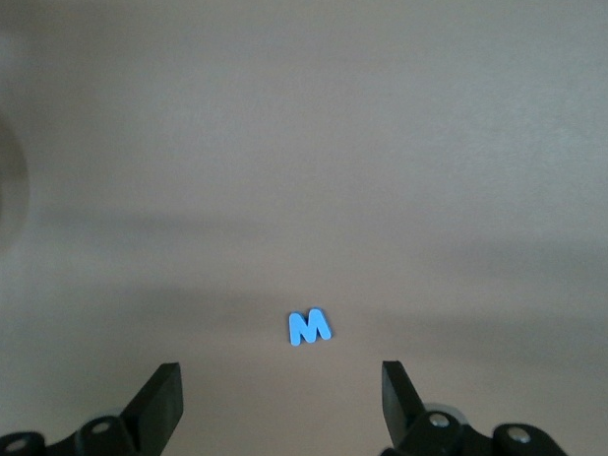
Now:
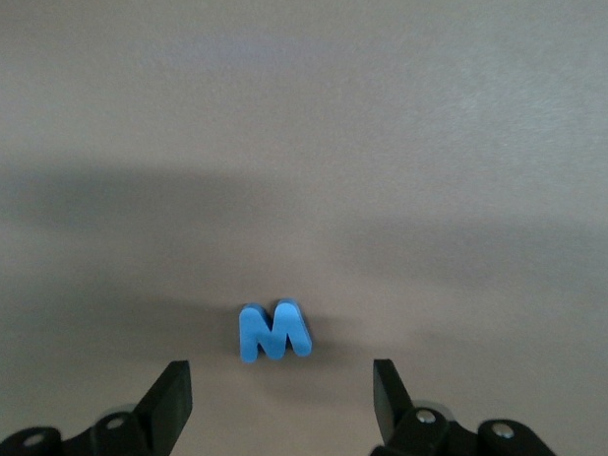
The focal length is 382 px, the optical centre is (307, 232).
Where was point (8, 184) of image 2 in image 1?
[157, 253]
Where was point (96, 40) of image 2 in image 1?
[205, 175]
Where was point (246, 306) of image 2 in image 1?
[292, 312]
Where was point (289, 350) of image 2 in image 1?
[319, 337]
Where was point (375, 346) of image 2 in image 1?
[368, 331]
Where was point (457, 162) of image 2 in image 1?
[403, 224]
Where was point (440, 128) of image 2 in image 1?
[391, 207]
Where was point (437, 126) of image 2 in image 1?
[390, 206]
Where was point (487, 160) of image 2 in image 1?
[419, 221]
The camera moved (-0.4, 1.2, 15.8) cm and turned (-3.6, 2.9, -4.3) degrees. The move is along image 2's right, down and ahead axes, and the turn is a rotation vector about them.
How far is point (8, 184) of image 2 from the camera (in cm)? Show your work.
Same point in image 1: (157, 253)
Lens distortion: small
Corrected for the turn = (157, 253) rotated by (3.6, -2.9, 4.3) degrees = (134, 217)
Shift in x = 134 - 8 = 126 px
Pixels from centre = 134 - 307 = -173 px
Depth = (focal length * move right - pixels from centre * move ahead) / shift = (382 * (-0.4) - (-173) * 15.8) / 126 = (-152.8 - (-2733.4)) / 126 = 2580.6 / 126 = 20.5 cm
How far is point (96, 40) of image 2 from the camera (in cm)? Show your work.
Same point in image 1: (205, 175)
Lens distortion: small
Corrected for the turn = (205, 175) rotated by (3.6, -2.9, 4.3) degrees = (188, 141)
Shift in y = 141 - 40 = 101 px
Pixels from centre = 141 - 232 = -91 px
Depth = (focal length * move down - pixels from centre * move ahead) / shift = (382 * 1.2 - (-91) * 15.8) / 101 = (458.4 - (-1437.8)) / 101 = 1896.2 / 101 = 18.8 cm
